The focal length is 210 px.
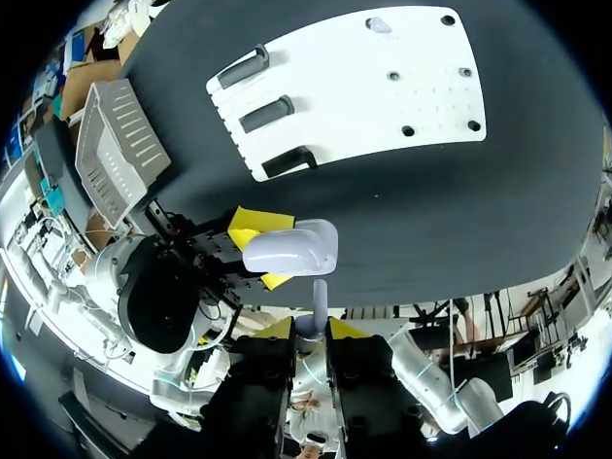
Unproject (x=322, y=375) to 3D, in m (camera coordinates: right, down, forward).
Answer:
(0.054, 0.516, 0.589)

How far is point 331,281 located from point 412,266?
0.162 metres

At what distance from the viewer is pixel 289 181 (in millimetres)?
270

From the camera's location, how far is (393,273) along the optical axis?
34.2 centimetres

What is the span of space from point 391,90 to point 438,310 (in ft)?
6.407

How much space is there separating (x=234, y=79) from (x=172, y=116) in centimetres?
15.0

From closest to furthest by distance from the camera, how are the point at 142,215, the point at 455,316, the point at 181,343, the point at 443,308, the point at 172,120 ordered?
the point at 181,343 → the point at 172,120 → the point at 142,215 → the point at 443,308 → the point at 455,316

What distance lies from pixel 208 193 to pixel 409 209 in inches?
12.43

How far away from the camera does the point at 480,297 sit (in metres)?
1.371

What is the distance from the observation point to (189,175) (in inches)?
11.94

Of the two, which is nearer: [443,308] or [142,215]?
[142,215]

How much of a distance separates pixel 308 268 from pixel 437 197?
22.0cm

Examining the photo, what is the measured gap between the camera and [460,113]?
0.142 meters

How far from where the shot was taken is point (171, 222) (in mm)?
137

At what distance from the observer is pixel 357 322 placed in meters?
0.645

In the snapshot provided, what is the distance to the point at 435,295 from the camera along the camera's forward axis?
35.8cm

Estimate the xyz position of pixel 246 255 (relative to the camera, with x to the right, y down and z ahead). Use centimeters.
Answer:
(-3.2, 1.4, 10.6)

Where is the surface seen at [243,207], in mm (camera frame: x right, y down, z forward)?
(-103, -37, 324)

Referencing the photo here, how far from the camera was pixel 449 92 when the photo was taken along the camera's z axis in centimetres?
13.4

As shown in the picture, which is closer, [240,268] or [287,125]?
[240,268]

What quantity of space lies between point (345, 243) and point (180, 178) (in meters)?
0.312

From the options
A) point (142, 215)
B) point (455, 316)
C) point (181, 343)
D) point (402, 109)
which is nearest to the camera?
point (181, 343)

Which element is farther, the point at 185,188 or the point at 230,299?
the point at 185,188
